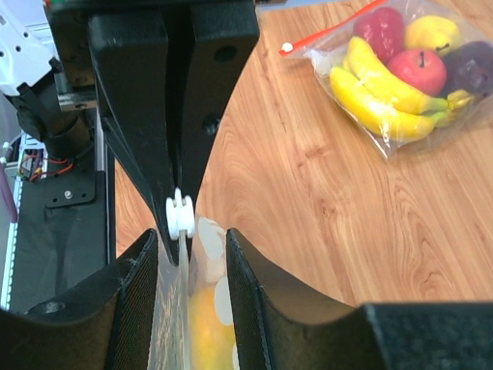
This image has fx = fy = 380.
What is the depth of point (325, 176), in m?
0.499
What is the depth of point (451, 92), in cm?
48.8
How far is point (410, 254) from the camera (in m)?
0.437
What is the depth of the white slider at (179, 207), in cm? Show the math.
True span ≈ 1.8 cm
Endpoints: (177, 188), (182, 230)
Apparent span = √((182 - 177)² + (230 - 188)²) = 42 px
Distance = focal length × true span / apparent span = 380 × 1.8 / 42 = 16.3 cm
